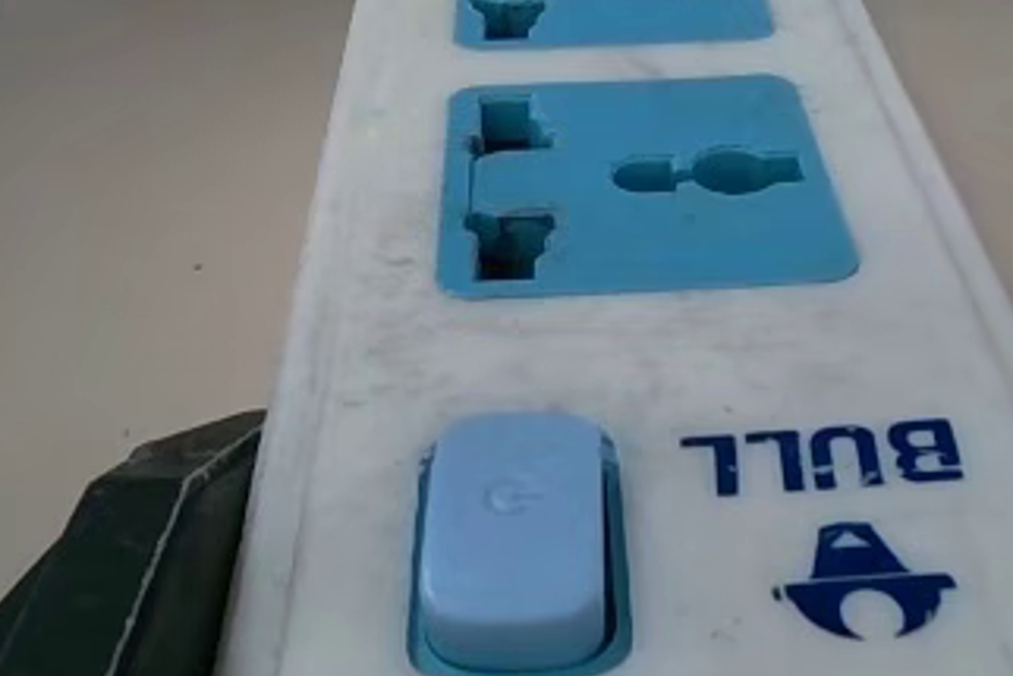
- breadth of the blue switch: 1 cm
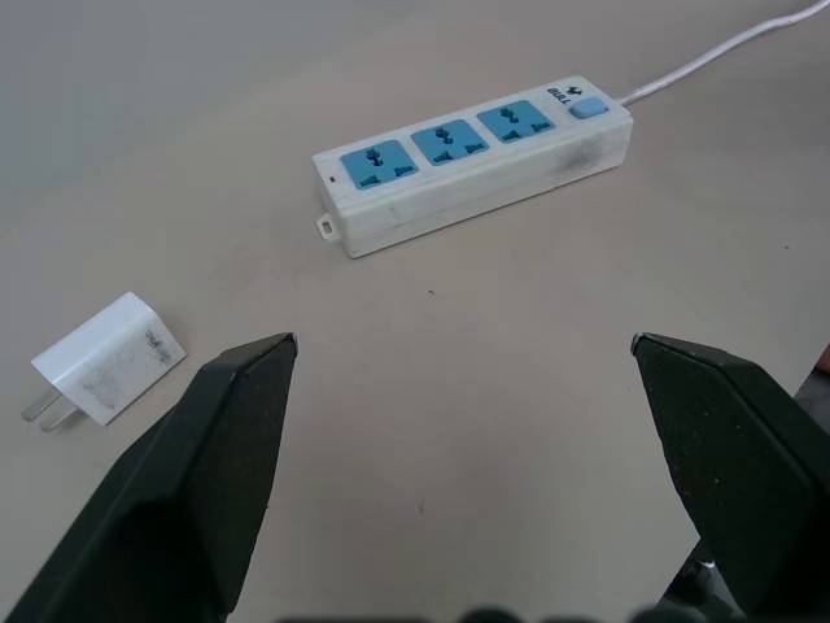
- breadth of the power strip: 6 cm
